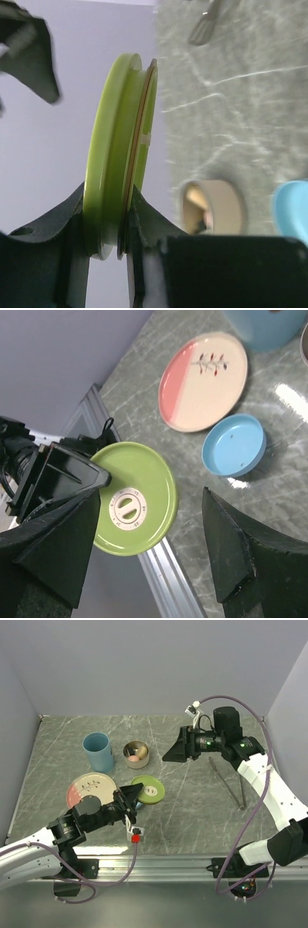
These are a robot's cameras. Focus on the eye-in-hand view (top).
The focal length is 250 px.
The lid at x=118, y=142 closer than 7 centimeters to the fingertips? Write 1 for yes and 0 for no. 1
